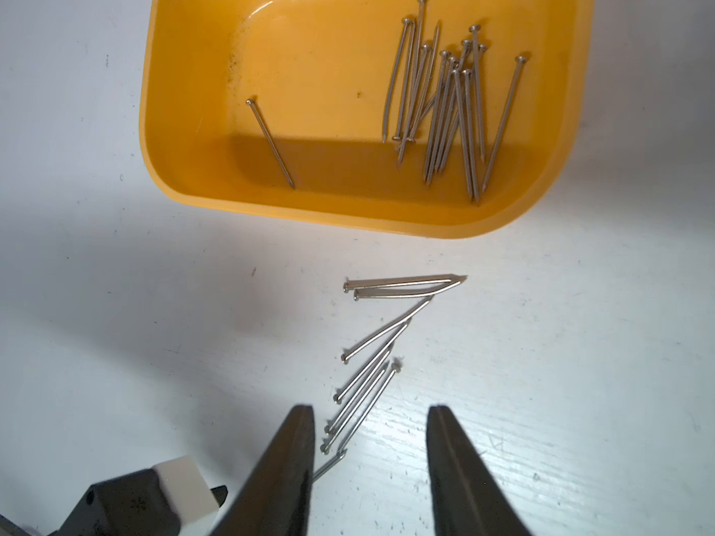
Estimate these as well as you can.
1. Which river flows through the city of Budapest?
The Danube flows through Budapest.
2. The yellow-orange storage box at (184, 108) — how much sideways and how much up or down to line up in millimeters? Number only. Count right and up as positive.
[-128, 50]
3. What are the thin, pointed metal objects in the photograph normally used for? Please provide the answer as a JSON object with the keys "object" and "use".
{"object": "nails", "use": "fastening pieces of wood or other materials together"}
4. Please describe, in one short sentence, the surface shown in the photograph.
The surface is smooth, pale and whitish-grey, with some small marks and specks.
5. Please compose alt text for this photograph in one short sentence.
Metal nails lie inside and beside an orange plastic container, with dark gripper fingers visible at the lower edge.
